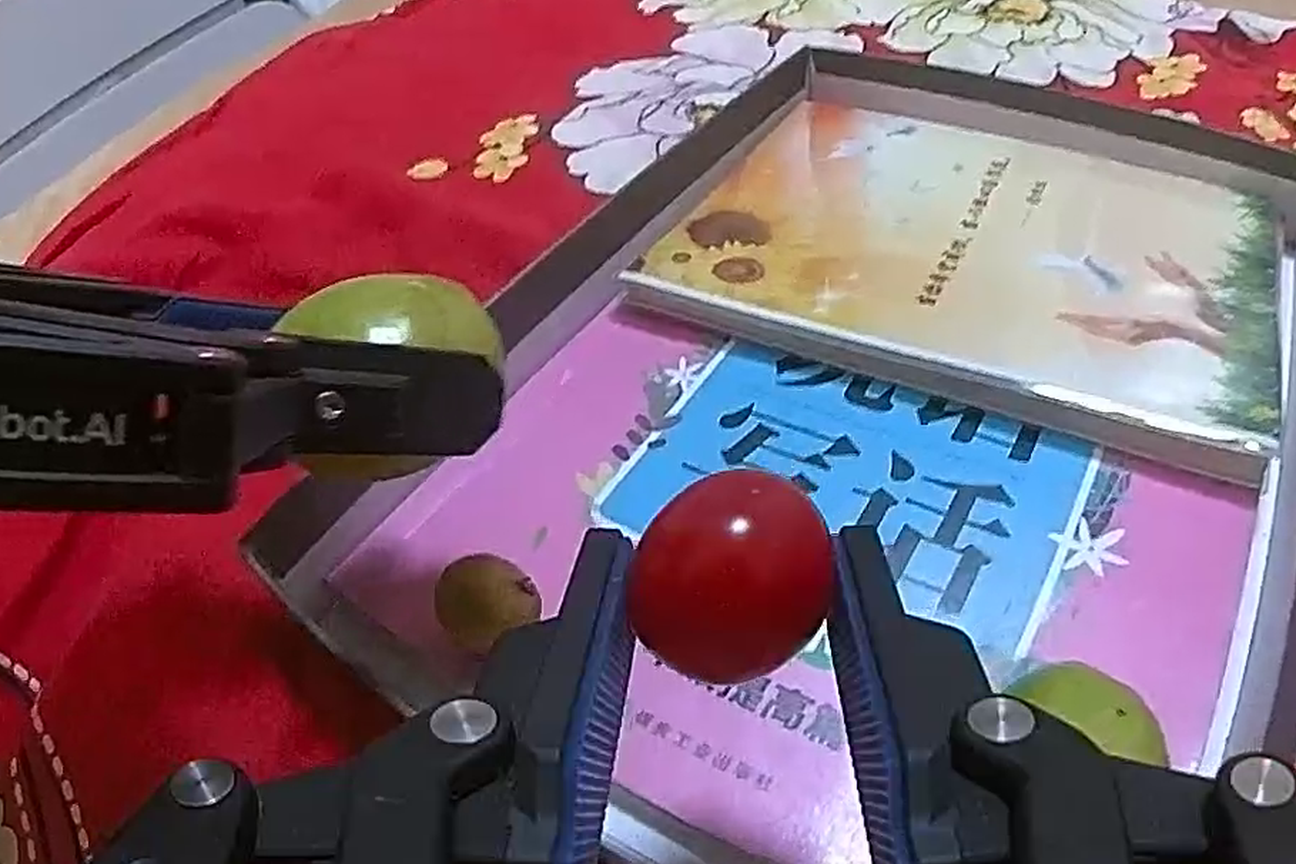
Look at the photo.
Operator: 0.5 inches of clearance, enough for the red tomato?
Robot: no
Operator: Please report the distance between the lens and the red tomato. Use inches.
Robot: 4.1 inches
